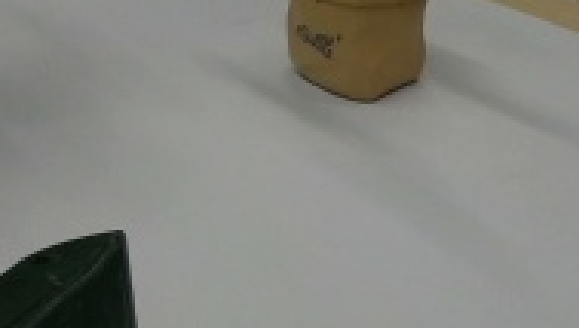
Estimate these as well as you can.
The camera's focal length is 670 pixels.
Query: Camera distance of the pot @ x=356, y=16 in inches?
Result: 14.2 inches
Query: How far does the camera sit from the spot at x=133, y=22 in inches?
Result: 20.0 inches
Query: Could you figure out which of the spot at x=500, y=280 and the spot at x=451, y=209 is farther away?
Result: the spot at x=451, y=209
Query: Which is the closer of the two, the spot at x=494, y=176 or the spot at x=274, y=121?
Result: the spot at x=494, y=176
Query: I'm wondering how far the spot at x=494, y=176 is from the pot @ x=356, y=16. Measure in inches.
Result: 4.5 inches
